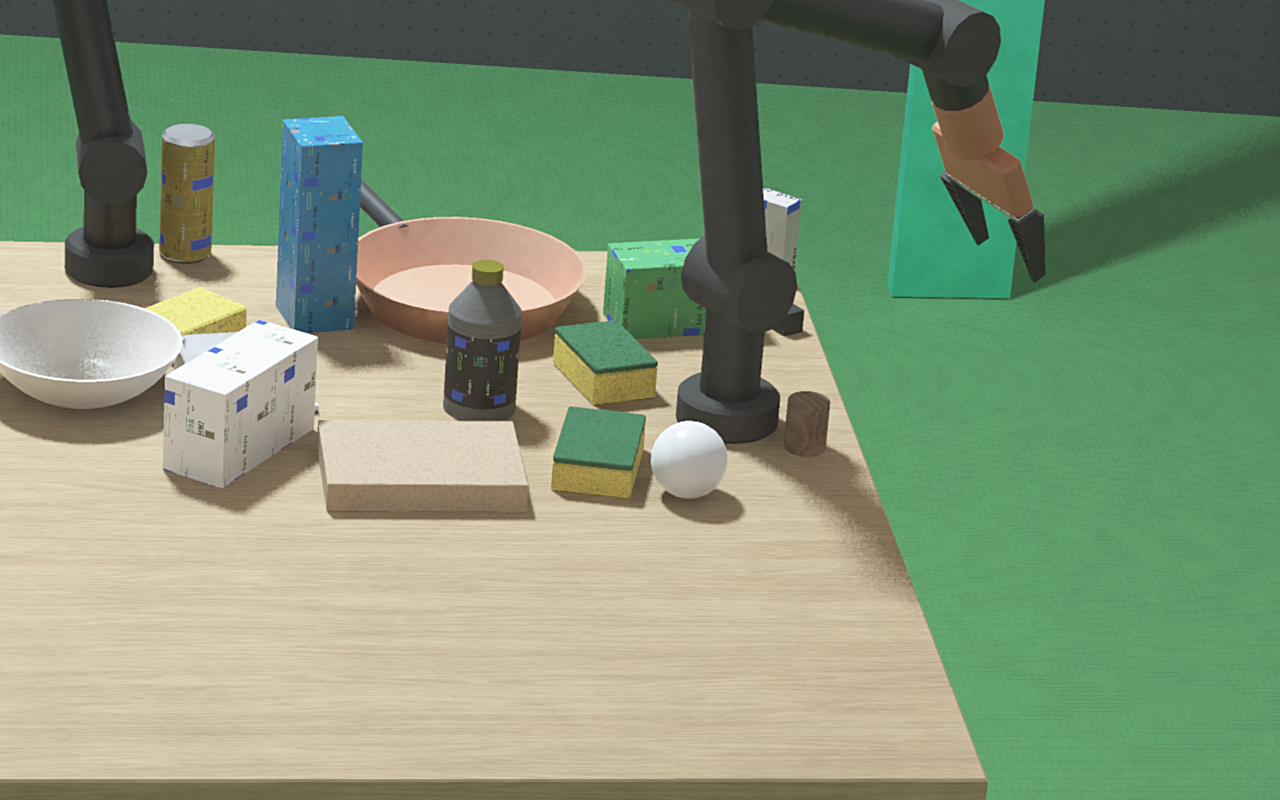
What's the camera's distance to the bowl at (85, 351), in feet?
Approx. 13.8 feet
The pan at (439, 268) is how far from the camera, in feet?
Approx. 14.6 feet
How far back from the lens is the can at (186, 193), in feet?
Approx. 14.4 feet
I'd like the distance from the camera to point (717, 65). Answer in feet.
Approx. 13.0 feet
